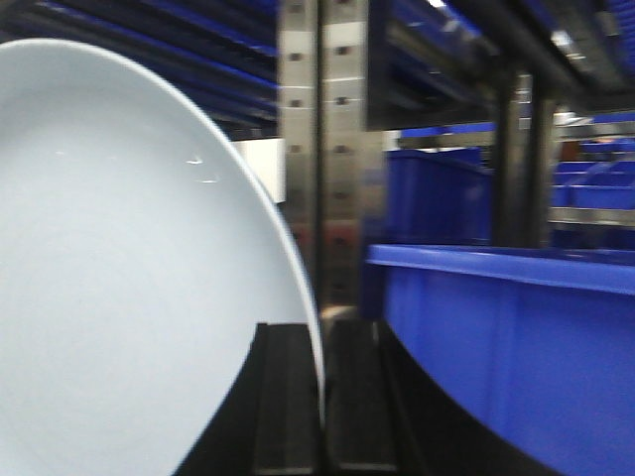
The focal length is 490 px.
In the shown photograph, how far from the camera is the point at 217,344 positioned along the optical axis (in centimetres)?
15.7

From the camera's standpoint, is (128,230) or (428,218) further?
(428,218)

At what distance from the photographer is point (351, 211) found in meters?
0.499

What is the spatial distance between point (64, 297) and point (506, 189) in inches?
36.22

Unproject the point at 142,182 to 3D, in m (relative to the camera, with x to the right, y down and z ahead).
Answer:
(-0.057, -0.013, 0.160)

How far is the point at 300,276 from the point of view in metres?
0.129

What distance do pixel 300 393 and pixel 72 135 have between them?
0.125 meters

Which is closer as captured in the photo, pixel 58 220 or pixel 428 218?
pixel 58 220

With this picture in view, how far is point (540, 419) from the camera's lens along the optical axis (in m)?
0.317

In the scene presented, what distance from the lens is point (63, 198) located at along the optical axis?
0.170 metres

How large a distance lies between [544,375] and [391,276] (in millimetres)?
154

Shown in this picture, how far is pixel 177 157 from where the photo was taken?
153mm

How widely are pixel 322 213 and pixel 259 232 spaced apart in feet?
1.240

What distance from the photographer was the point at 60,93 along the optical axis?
0.163 metres

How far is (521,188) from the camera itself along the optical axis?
3.198 ft

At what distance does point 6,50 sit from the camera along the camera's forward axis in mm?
157

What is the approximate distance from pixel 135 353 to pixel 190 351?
0.021 m

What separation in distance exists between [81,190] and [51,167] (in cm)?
1.4

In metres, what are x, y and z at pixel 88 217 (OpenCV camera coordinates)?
(-0.078, -0.001, 0.169)

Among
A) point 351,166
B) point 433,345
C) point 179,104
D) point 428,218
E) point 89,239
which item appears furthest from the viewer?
point 428,218

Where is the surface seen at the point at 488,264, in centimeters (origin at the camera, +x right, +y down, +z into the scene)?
(11.4, 2.8, 32.6)

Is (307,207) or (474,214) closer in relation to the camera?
(307,207)

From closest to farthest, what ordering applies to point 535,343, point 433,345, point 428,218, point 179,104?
point 179,104 → point 535,343 → point 433,345 → point 428,218
